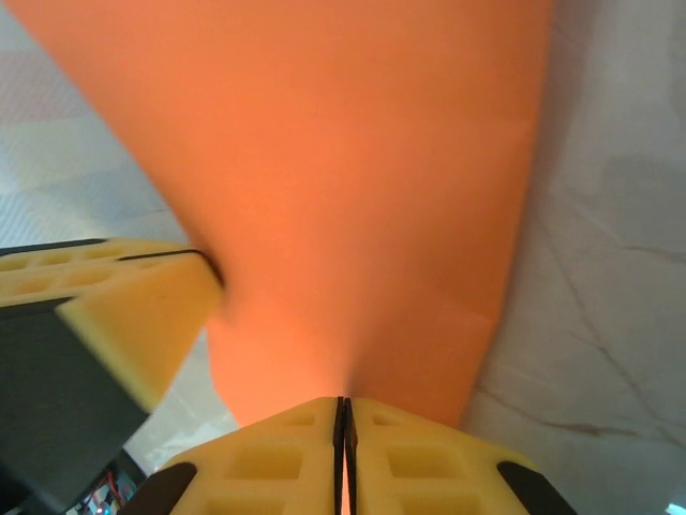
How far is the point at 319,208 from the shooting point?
0.278 feet

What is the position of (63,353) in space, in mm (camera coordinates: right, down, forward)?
(-61, 21, 92)

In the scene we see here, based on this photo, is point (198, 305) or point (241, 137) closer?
point (241, 137)

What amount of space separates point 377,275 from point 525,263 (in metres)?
0.03

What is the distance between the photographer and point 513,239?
62 millimetres

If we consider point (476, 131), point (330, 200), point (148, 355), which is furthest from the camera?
point (148, 355)

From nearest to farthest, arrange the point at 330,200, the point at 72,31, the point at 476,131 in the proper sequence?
the point at 476,131, the point at 330,200, the point at 72,31

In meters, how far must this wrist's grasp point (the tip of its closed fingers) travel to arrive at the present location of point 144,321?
0.05

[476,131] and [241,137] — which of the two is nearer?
[476,131]

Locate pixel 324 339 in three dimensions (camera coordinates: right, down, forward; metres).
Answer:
(-0.003, 0.019, 0.101)

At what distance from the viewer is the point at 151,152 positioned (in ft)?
0.42

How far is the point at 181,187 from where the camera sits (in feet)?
0.40

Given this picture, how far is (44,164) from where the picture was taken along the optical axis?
0.21m

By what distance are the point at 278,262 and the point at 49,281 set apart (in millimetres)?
57

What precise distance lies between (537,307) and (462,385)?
0.02m

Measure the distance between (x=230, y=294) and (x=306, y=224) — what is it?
0.05m

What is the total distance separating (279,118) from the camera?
0.273 ft

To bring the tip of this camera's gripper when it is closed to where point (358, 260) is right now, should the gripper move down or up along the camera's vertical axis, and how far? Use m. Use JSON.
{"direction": "up", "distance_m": 0.035}

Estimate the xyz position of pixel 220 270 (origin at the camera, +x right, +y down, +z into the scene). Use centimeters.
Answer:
(-3.4, 0.3, 12.3)

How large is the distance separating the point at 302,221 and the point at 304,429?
1.62 inches

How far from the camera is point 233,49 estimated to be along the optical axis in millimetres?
85

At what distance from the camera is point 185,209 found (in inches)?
4.93

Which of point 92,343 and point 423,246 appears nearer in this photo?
point 423,246

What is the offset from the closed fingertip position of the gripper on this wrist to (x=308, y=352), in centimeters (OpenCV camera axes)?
(-0.9, -1.1, 1.5)

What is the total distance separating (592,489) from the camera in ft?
0.23

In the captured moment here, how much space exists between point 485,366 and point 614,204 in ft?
0.12

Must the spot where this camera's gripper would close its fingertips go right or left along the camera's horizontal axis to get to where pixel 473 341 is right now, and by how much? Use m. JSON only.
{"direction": "right", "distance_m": 0.022}
